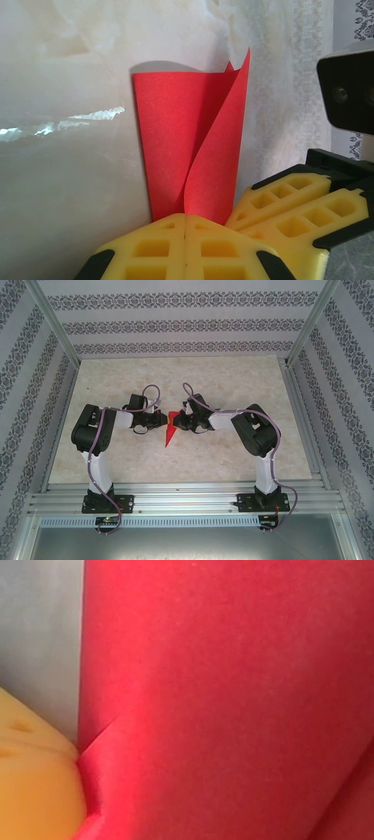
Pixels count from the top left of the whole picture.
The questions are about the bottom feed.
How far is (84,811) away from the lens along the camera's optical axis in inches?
3.94

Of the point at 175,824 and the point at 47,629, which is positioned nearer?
the point at 175,824

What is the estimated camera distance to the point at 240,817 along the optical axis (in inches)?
3.31

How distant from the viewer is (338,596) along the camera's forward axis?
0.071m

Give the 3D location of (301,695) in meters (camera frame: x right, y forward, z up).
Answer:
(0.015, 0.076, 0.000)

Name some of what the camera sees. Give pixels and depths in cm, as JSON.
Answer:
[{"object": "paper plane", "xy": [279, 658], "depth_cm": 7.7}]

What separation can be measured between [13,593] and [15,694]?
24 mm

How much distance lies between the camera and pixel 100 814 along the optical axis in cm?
9.9

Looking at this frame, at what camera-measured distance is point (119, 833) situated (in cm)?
9.5

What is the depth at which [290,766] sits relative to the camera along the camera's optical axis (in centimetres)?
7.9

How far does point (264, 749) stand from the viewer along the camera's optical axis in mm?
81

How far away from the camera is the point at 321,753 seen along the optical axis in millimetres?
76

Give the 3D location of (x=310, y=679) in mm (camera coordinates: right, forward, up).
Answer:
(16, 75, 3)

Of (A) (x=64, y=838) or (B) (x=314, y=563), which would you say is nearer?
(B) (x=314, y=563)

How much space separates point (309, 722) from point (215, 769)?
17 millimetres

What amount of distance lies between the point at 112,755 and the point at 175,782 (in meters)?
0.014

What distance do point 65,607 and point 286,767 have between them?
0.187 ft
